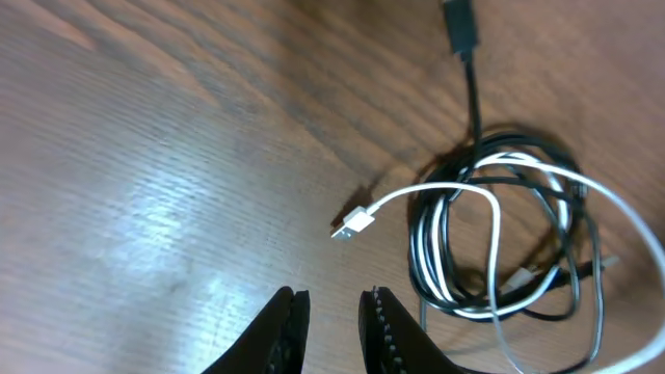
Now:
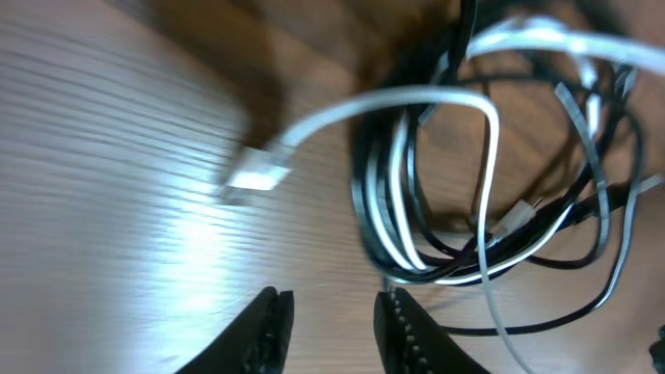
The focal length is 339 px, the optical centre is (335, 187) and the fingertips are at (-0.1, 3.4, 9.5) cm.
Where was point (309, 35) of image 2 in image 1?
[395, 151]
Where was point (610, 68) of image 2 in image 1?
[567, 181]
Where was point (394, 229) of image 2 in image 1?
[432, 268]
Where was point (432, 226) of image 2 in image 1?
[458, 277]
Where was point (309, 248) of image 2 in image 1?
[376, 279]
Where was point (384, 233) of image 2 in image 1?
[425, 270]
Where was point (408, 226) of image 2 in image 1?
[442, 269]
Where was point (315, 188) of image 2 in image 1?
[386, 237]
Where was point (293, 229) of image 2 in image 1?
[368, 263]
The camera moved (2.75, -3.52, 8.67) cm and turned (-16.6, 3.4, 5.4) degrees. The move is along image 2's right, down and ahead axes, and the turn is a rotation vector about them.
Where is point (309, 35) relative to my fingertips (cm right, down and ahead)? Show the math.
In image 1: (395, 151)
Lens distortion: small
Without the rotation = (395, 151) rotated by (16.6, -3.4, -5.4) degrees = (369, 41)
Shift in x = 369 - 309 = 60 px
Pixels from centre = 369 - 335 = 34 px
Depth = (focal length * move right - pixels from centre * move ahead) / shift = (339 * 2.75 - 34 * 8.67) / 60 = (932.25 - 294.78) / 60 = 637.47 / 60 = 10.6 cm
Right of the camera = (x - centre x) * depth / focal length = (309 - 335) * 10.6 / 339 = -0.8 cm
Down from the camera = (y - centre y) * depth / focal length = (35 - 187) * 10.6 / 339 = -4.8 cm
From the fingertips = (right, down, depth) - fingertips = (-0.8, -4.8, 10.6) - (-0.1, 3.4, 9.5) = (-0.7, -8.2, 1.1) cm
Between the fingers? no
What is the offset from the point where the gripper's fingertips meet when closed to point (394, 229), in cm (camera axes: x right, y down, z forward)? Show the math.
In image 1: (432, 268)
Lens distortion: small
Without the rotation = (432, 268) rotated by (16.6, -3.4, -5.4) degrees = (411, 160)
Shift in y = 160 - 229 = -69 px
Pixels from centre = 160 - 187 = -27 px
Depth = (focal length * move down - pixels from centre * move ahead) / shift = (339 * (-3.52) - (-27) * 8.67) / (-69) = (-1193.28 - (-234.09)) / (-69) = -959.19 / (-69) = 13.9 cm
Right of the camera = (x - centre x) * depth / focal length = (394 - 335) * 13.9 / 339 = 2.4 cm
Down from the camera = (y - centre y) * depth / focal length = (229 - 187) * 13.9 / 339 = 1.7 cm
From the fingertips = (right, down, depth) - fingertips = (2.4, 1.7, 13.9) - (-0.1, 3.4, 9.5) = (2.5, -1.7, 4.4) cm
Between the fingers? no
